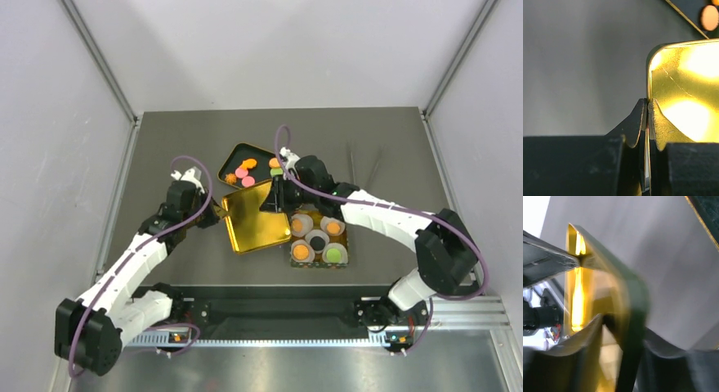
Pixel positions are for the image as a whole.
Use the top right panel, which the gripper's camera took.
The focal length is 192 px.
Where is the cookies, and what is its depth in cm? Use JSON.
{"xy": [710, 16], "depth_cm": 33.6}
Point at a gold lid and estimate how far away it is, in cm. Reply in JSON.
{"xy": [712, 84], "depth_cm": 16.4}
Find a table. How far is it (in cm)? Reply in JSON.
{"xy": [561, 34], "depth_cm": 21.8}
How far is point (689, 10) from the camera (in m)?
0.317
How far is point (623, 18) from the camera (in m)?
0.258
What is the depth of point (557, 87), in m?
0.224
